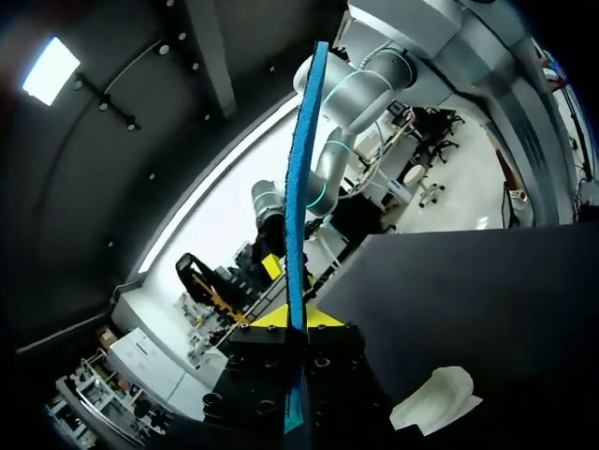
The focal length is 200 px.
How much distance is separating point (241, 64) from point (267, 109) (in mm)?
970

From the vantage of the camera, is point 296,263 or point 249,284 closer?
point 296,263

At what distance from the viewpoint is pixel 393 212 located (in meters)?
2.960

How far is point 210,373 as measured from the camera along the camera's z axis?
2236 millimetres

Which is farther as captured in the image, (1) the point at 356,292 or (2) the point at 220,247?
(2) the point at 220,247

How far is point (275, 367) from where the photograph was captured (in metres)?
0.065

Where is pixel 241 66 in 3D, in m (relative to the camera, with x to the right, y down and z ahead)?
(-0.882, -2.574, 2.226)

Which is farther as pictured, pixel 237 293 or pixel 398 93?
pixel 237 293

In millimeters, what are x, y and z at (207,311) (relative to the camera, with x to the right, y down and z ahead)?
(-1580, 1421, 2983)

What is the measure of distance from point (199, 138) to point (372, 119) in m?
3.333

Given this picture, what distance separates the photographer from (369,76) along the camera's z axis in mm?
278

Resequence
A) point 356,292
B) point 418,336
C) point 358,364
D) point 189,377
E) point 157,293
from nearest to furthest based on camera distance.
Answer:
point 358,364 < point 418,336 < point 356,292 < point 189,377 < point 157,293

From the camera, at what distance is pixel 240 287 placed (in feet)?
8.810

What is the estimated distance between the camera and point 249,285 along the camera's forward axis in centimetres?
269.8

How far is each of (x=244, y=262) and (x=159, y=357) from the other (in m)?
2.199

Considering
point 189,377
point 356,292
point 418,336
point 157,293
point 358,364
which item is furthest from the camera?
point 157,293

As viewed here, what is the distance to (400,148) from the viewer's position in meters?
3.460

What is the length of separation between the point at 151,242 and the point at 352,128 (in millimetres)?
3307

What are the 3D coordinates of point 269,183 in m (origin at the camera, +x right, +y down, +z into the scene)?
(-0.087, -0.140, 0.578)

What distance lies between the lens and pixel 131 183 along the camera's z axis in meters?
2.176

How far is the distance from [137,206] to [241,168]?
80.56 inches

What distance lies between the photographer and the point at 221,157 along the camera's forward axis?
2.755 m

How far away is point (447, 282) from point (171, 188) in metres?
3.488
